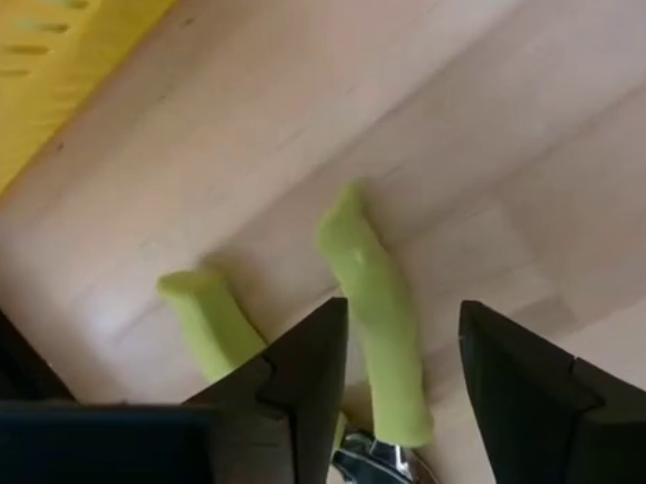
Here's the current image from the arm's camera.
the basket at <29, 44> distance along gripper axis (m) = 0.008
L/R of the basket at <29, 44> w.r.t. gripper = left
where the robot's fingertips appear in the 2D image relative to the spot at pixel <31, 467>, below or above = above
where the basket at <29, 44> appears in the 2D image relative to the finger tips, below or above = above
